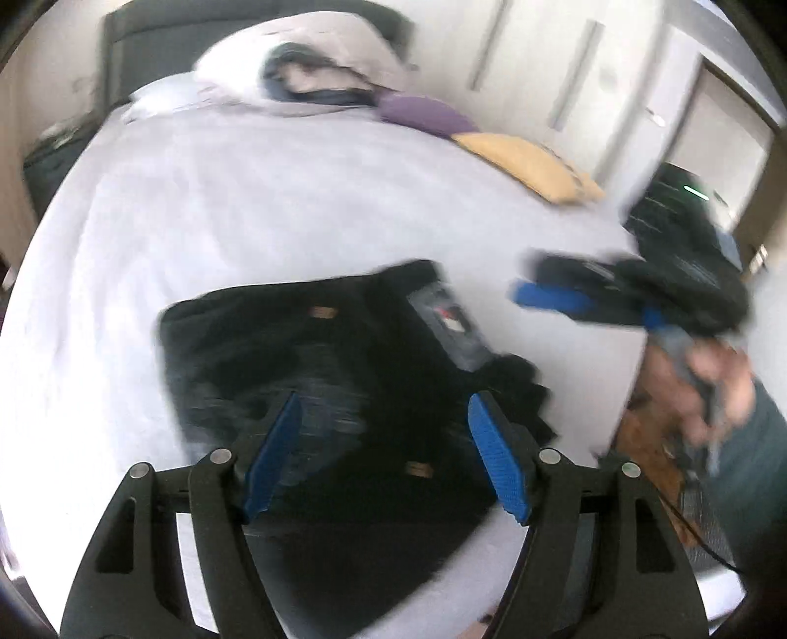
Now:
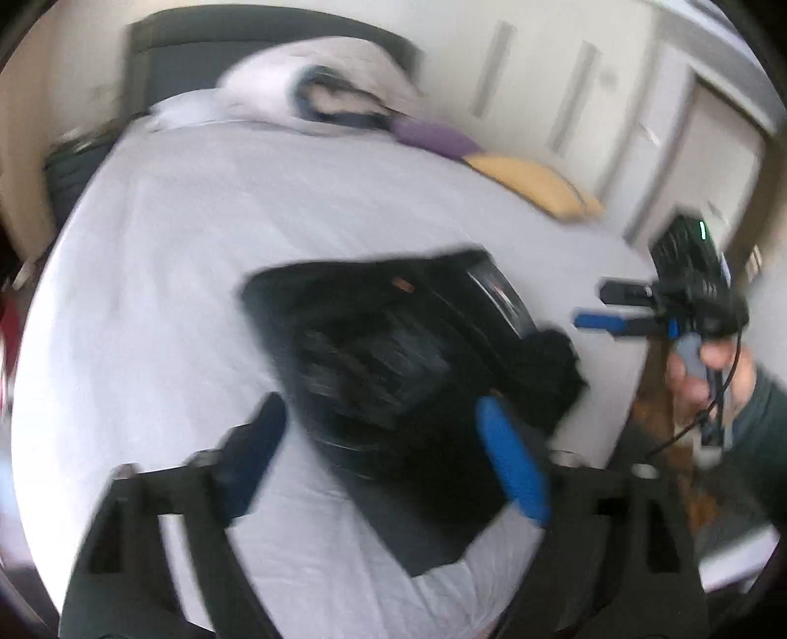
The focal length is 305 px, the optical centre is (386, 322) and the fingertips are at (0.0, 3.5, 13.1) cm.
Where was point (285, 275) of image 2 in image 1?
[192, 312]
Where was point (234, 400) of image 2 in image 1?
[151, 454]
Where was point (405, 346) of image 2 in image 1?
[311, 391]
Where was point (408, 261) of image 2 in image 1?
[343, 279]
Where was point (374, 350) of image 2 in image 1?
[271, 400]
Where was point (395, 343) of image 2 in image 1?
[300, 388]
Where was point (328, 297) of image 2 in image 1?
[228, 334]
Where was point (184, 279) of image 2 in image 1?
[120, 312]
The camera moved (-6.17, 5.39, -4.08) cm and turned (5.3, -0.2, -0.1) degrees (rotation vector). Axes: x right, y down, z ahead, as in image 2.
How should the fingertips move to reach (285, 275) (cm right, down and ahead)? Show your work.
Same point in image 1: (192, 312)
Lens distortion: too large to triangulate
Depth by eye ≈ 23.7 cm
Right of the camera ≈ -8.3 cm
Down from the camera ≈ -3.8 cm
From the fingertips = (right, down, depth) - fingertips = (-8.3, -3.8, 23.7) - (0.0, 3.5, 13.1) = (-8.3, -7.3, 10.6) cm
Would closing now pinch that exact spot? no
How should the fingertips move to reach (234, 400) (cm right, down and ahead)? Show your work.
Same point in image 1: (151, 454)
Lens distortion: too large to triangulate
Depth by eye ≈ 19.4 cm
Right of the camera ≈ -10.9 cm
Down from the camera ≈ 5.6 cm
From the fingertips = (right, down, depth) - fingertips = (-10.9, 5.6, 19.4) - (0.0, 3.5, 13.1) = (-10.9, 2.1, 6.3) cm
Would closing now pinch that exact spot? no
